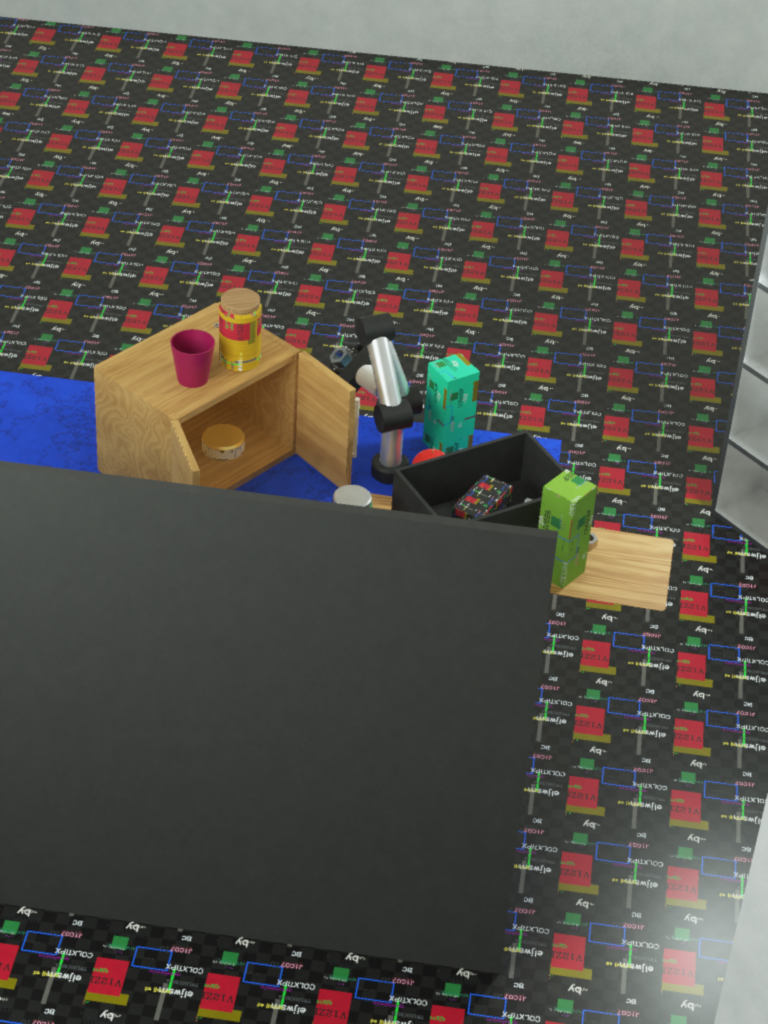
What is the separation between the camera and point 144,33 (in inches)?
281.77

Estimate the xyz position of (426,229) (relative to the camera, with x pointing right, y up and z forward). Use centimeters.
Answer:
(12.2, 81.1, 632.2)

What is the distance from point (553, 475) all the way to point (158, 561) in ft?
3.023

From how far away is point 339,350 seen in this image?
454.7 centimetres

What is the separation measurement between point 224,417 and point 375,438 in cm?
31.1

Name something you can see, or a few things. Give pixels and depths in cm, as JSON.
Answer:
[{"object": "cup", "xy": [192, 356], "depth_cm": 410.6}, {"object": "nut", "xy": [340, 357], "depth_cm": 456.1}]

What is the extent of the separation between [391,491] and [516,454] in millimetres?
258

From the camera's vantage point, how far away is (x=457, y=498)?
14.244 feet

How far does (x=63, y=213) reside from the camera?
247.58 inches

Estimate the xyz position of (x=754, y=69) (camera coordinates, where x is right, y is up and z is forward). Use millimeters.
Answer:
(1180, 1409, 7014)

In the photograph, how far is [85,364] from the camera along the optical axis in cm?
572.8

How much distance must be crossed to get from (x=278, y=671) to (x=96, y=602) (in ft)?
1.104

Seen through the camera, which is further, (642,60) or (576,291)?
(642,60)

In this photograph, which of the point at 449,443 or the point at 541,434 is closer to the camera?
the point at 449,443

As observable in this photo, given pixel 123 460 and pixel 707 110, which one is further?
pixel 707 110

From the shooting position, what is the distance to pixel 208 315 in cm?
435.7

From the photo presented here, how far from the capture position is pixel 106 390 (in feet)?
13.799

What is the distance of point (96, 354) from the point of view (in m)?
5.765
